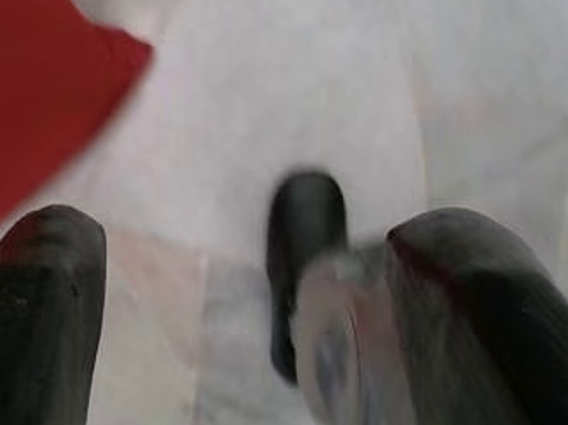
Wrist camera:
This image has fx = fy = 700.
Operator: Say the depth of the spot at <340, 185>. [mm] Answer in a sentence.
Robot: It's about 628 mm away.
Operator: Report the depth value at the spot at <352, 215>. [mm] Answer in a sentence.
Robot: I'd estimate 632 mm.
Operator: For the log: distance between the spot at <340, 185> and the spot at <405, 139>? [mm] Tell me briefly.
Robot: Roughly 70 mm in a straight line.
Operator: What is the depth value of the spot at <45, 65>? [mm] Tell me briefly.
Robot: Maybe 500 mm.
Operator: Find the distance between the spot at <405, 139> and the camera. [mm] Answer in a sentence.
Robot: It's roughly 628 mm from the lens.
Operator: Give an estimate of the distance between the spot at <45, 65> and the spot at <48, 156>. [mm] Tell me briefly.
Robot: approx 98 mm
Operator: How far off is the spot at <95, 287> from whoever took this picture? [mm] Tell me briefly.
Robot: About 89 mm.
